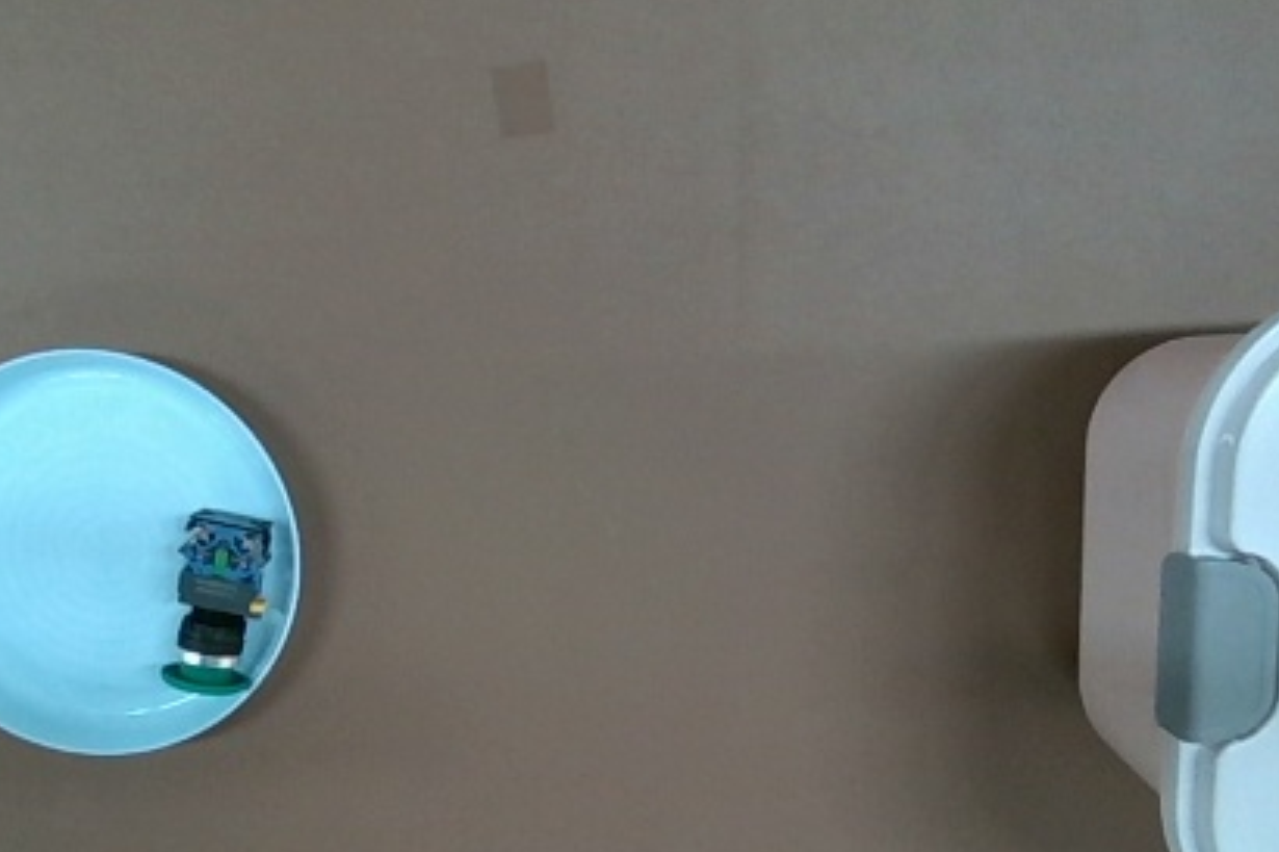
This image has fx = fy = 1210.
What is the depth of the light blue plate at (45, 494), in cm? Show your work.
Physical span ≈ 18.4 cm
Edges: (93, 351), (93, 753)
Apparent span = 753 - 351 = 402 px
Distance from the camera = focal length * physical span / apparent span = 1210 * 18.4 / 402 = 55.4 cm
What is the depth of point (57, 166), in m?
0.520
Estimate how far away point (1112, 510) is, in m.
0.492
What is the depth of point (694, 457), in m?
0.545
